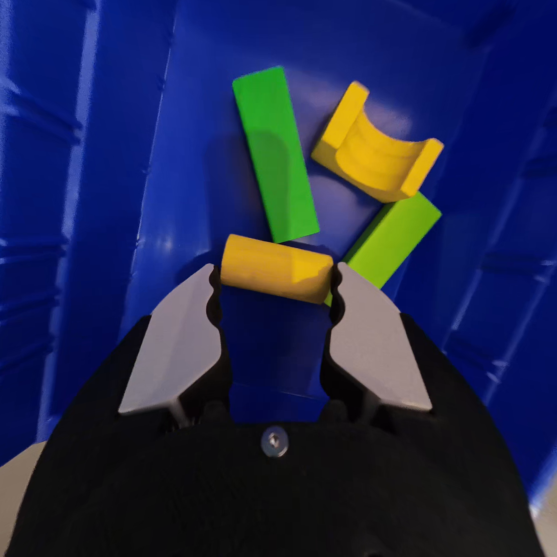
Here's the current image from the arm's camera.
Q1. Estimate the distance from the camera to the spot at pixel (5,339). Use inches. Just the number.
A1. 3.4

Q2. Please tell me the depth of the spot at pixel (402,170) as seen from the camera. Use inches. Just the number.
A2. 5.2

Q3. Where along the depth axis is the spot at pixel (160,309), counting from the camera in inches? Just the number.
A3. 3.7

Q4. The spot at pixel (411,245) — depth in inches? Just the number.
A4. 5.9

